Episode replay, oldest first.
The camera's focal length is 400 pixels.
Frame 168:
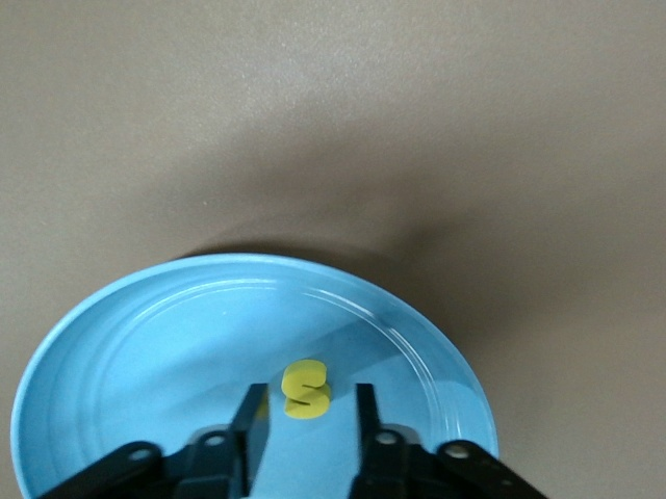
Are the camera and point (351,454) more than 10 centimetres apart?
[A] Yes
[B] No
A
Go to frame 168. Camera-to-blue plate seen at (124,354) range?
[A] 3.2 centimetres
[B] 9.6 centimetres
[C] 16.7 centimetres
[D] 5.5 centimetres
C
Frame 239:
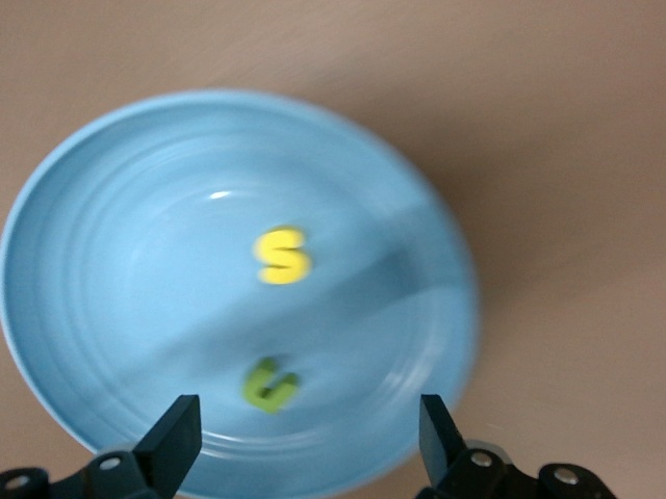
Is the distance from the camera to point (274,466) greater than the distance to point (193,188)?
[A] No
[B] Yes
B
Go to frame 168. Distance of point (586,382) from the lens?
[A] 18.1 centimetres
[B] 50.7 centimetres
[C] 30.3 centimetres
A
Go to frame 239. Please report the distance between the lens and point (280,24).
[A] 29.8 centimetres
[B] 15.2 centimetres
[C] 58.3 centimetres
B
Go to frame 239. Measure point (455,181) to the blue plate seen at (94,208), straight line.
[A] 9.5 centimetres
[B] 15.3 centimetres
B
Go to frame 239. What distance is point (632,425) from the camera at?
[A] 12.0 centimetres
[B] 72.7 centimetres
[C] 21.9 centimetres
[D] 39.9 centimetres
C
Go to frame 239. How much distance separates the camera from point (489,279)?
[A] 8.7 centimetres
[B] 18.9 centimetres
B
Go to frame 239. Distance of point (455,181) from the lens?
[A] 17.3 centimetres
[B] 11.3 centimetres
A
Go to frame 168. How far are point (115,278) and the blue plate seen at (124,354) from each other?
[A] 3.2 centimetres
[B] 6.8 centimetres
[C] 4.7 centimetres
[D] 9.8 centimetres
A
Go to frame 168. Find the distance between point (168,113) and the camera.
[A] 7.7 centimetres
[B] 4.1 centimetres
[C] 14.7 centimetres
C
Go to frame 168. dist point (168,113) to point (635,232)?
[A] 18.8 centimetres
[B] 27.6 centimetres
A
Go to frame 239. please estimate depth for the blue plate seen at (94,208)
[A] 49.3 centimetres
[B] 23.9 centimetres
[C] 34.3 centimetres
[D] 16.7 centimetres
D
